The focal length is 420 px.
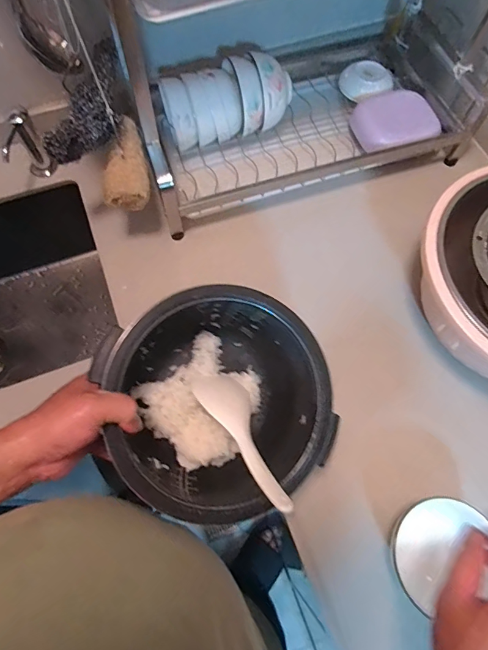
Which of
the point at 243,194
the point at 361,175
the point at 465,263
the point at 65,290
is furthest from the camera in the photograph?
the point at 65,290

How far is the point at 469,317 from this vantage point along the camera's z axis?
530 mm

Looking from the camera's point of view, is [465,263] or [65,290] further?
[65,290]

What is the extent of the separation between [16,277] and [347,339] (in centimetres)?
73.9

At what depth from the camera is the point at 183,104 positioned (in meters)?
0.662

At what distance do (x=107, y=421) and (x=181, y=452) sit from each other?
14.6 centimetres

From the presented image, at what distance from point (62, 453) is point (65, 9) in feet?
1.407

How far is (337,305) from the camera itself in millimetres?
680

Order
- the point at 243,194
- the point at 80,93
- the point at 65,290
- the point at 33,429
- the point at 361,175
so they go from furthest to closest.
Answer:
the point at 65,290, the point at 361,175, the point at 243,194, the point at 80,93, the point at 33,429

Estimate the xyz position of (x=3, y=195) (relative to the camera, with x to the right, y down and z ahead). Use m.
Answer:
(-0.434, -0.233, 0.742)

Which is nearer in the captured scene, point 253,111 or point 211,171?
point 253,111

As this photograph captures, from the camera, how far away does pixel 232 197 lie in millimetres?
670

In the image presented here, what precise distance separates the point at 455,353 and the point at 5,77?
942mm

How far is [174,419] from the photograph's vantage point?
510mm

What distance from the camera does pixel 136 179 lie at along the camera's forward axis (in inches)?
22.42

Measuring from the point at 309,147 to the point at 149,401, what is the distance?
0.537 meters

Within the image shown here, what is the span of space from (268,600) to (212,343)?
3.374 ft

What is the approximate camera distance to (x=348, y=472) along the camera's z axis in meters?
0.586

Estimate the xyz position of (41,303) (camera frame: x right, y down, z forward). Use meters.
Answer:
(-0.449, -0.047, 0.920)

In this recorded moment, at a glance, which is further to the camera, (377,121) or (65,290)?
(65,290)

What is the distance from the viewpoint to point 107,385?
39.9 cm

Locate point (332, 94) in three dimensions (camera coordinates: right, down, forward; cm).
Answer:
(17.1, -44.2, 79.5)

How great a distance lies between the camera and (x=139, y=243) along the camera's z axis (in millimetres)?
706
